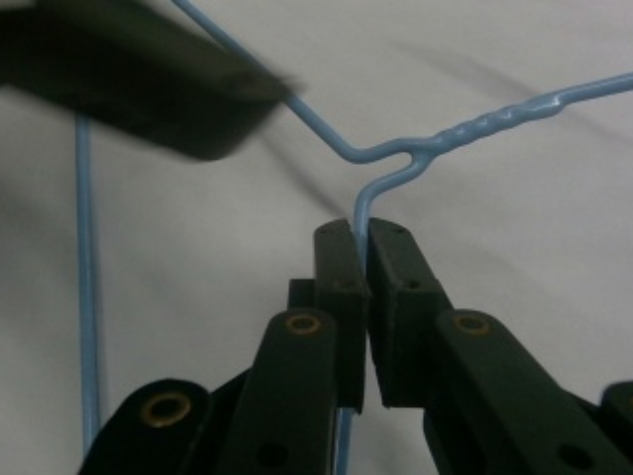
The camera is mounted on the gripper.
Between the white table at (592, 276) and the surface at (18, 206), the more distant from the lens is the surface at (18, 206).
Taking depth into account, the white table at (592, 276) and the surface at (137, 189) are 6 inches apart.
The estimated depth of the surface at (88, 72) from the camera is 2 inches.
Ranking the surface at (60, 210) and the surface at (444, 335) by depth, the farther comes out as the surface at (60, 210).
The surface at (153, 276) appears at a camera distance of 6 inches.
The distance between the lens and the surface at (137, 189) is 6 inches.
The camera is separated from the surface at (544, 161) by 6 inches.
